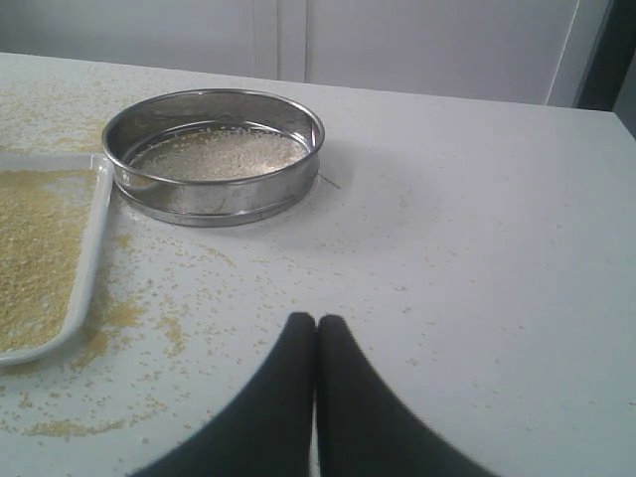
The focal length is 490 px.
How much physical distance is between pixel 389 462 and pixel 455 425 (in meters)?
0.26

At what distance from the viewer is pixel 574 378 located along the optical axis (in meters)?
0.32

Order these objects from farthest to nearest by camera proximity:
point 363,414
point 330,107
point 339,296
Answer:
point 330,107 → point 339,296 → point 363,414

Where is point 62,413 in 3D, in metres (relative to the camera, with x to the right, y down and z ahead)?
(-0.150, 0.116, 0.291)

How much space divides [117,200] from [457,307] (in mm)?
321

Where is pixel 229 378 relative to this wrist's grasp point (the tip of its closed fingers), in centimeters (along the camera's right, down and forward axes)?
(-5.6, 7.1, 19.5)

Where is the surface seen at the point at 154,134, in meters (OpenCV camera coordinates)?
(-0.178, -0.091, 0.541)

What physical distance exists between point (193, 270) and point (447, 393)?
21.1 cm

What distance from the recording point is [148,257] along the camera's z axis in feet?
1.33

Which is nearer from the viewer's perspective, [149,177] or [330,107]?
[149,177]

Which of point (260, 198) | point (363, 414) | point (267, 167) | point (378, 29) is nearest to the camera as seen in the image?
point (363, 414)

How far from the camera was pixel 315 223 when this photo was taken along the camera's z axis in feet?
1.48

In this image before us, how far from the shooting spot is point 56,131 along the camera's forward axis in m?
0.57

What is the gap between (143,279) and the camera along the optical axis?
0.38 meters

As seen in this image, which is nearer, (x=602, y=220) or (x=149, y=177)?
(x=149, y=177)

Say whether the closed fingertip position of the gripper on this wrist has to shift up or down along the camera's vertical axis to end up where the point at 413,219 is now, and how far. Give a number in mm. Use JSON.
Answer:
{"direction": "up", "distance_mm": 30}

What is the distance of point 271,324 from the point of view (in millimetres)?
352

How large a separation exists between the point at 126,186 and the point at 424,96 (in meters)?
0.44

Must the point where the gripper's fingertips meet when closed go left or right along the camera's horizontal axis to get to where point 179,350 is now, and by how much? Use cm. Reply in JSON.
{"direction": "left", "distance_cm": 9.2}

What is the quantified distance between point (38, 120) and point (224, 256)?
1.143ft

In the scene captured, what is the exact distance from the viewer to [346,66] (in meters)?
0.96

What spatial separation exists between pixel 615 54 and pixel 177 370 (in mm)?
889

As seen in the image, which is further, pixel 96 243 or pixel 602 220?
pixel 602 220

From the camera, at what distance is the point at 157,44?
100.2cm

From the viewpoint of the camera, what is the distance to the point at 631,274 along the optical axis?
40.8cm

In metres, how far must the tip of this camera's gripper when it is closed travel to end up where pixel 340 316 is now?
0.24

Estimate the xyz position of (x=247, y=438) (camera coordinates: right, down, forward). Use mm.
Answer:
(-9, 30, 66)
